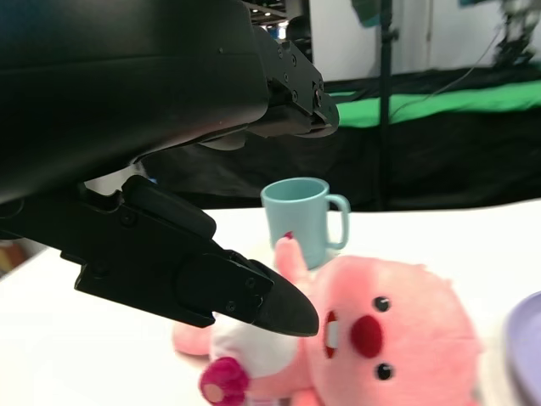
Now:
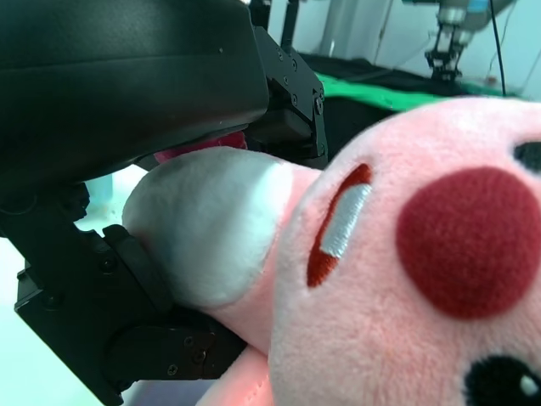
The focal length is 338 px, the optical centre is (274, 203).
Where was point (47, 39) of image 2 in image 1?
on the gripper
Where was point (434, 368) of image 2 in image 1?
out of view
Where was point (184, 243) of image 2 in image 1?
out of view
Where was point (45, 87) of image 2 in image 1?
on the gripper
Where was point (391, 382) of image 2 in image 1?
out of view
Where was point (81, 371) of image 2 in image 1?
on the gripper
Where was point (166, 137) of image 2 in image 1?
on the gripper
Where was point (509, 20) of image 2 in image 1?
out of view
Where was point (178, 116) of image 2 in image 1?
on the gripper
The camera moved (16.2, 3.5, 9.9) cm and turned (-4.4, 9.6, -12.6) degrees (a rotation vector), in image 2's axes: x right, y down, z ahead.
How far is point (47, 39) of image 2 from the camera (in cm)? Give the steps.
In image 1: it moves with the camera, so can't triangulate
Depth by eye: about 5.4 cm
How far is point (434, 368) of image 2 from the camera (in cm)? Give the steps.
In image 1: out of view, so can't triangulate
Depth by eye: about 5.5 cm
